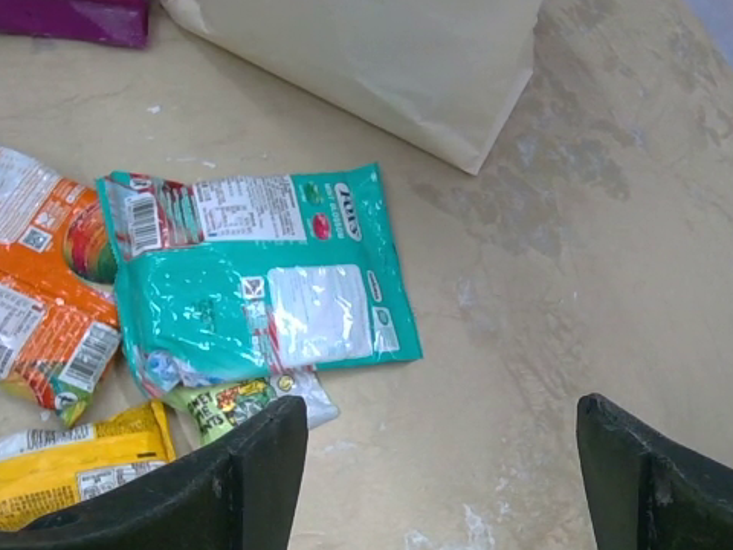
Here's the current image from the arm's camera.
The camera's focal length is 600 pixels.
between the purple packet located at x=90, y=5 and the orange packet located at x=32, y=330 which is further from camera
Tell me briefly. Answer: It would be the purple packet.
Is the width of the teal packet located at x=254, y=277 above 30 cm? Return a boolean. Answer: False
